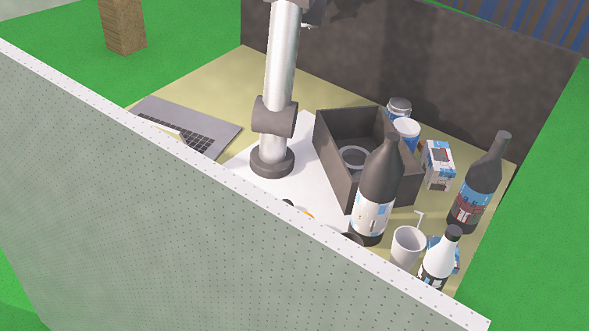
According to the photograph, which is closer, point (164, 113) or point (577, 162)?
point (164, 113)

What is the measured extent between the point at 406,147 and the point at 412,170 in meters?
0.063

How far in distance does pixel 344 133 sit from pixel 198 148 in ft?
1.437

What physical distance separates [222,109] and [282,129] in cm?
39.5

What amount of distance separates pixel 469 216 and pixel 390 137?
14.00 inches

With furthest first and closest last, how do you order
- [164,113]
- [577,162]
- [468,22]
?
1. [577,162]
2. [164,113]
3. [468,22]

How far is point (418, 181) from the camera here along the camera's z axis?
117.2cm

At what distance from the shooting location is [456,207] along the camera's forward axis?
1.148 metres

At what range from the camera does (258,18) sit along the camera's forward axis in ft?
5.554

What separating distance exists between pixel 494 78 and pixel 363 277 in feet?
3.560

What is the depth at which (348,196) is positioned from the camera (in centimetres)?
114.5

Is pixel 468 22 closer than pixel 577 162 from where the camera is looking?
Yes

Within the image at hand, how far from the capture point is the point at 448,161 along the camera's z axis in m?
1.270

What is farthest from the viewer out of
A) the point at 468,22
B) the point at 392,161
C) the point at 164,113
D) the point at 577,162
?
the point at 577,162

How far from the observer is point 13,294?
1.651 meters

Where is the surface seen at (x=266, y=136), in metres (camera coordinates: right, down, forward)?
(-0.072, -0.076, 1.196)

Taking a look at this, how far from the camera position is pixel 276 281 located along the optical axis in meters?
0.506

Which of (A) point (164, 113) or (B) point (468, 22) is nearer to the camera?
(B) point (468, 22)

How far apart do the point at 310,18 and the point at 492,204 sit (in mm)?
709

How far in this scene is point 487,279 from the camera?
1.866 meters

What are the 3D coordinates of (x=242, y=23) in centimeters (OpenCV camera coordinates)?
(-19.9, -54.3, 175.2)

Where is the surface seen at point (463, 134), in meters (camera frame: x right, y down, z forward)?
(0.539, -0.099, 1.455)

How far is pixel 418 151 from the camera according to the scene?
141.2 cm
